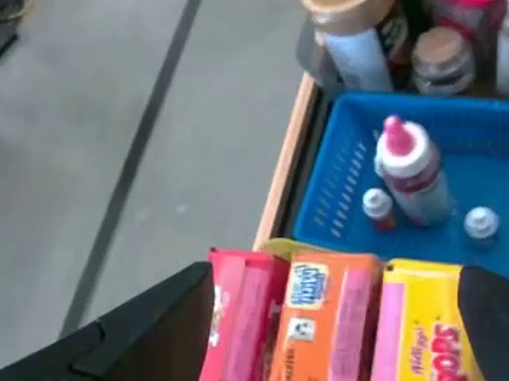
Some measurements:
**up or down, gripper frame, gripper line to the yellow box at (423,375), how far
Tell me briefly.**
That's 0.070 metres down, gripper frame.

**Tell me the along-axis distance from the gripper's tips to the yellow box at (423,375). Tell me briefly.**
Roughly 0.050 metres ahead of the tips.

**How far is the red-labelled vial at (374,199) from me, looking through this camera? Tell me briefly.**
I'd say 0.304 metres.

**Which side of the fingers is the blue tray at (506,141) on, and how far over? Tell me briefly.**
Best guess: 0.129 metres to the right.

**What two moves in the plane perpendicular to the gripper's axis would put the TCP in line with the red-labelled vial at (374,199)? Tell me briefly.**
It's 0.041 metres to the right and 0.047 metres down.

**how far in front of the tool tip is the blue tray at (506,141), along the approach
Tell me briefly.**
0.206 metres from the fingertips.

